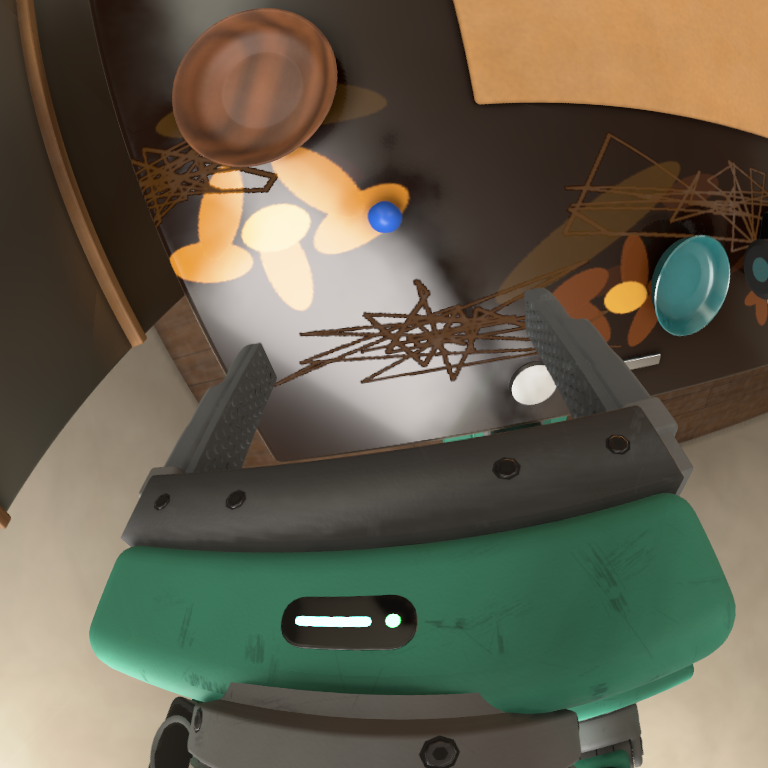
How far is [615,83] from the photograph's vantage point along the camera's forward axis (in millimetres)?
187

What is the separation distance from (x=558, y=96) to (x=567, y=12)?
0.260 feet

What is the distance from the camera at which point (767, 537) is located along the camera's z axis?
92.4 centimetres

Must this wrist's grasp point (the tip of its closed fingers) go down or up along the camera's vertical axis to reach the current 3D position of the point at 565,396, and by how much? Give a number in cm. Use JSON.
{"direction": "down", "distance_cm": 2.4}

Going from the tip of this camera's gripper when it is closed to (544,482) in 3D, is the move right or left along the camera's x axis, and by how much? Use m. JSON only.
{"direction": "right", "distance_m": 0.022}

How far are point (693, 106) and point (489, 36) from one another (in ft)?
0.652

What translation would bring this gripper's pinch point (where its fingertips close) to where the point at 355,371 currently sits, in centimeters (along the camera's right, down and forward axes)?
(-3.2, 0.8, 22.0)

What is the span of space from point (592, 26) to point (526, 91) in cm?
9.3

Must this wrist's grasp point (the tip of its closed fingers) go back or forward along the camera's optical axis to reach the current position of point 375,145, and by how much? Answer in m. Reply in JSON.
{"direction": "forward", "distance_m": 0.093}

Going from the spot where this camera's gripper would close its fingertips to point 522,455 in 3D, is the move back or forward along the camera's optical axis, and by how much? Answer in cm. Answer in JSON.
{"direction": "back", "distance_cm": 9.2}

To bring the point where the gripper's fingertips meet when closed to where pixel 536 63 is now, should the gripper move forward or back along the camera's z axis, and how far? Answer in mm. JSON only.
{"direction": "forward", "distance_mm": 38}

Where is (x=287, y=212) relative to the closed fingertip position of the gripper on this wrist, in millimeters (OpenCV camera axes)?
(-83, -121, 125)

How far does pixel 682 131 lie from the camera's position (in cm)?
20.4

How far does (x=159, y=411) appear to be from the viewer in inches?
44.64

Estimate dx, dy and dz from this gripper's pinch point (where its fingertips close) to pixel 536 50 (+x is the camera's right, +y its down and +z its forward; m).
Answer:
(0.111, -0.230, 0.031)

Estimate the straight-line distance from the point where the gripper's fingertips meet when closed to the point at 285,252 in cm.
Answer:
19.4

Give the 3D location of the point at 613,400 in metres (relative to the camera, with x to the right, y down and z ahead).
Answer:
(0.057, 0.004, 0.080)

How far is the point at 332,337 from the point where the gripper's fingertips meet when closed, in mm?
205

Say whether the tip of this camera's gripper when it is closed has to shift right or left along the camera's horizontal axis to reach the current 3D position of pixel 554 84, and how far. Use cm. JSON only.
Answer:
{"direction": "right", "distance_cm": 12.7}

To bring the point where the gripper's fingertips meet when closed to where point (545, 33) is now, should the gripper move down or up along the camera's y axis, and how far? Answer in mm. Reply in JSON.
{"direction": "up", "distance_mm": 243}
